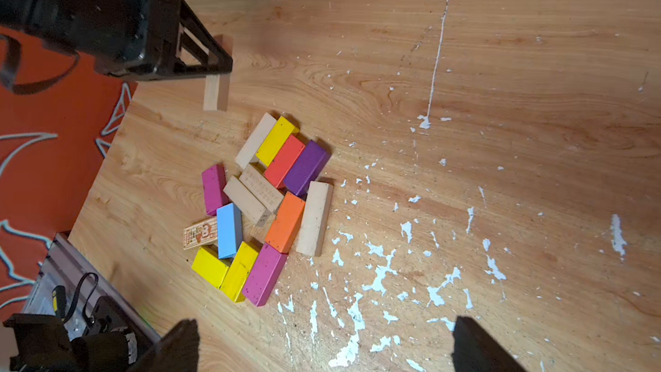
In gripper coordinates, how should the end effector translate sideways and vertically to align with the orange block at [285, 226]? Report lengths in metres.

The gripper should go 0.050 m left and 0.134 m down.

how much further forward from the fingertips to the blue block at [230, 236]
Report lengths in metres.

0.241 m more.

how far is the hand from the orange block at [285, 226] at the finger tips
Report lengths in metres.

Roughly 0.264 m.

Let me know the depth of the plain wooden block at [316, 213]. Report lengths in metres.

Estimated at 0.341 m.

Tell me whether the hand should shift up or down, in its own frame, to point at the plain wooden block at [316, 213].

Shift down.

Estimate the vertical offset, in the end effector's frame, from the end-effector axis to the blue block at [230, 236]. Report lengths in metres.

The up/down offset of the blue block at [230, 236] from the tool axis, in the tool frame, is 0.164 m down.

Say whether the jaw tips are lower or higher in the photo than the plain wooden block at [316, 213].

In the photo, the jaw tips appear lower than the plain wooden block at [316, 213].

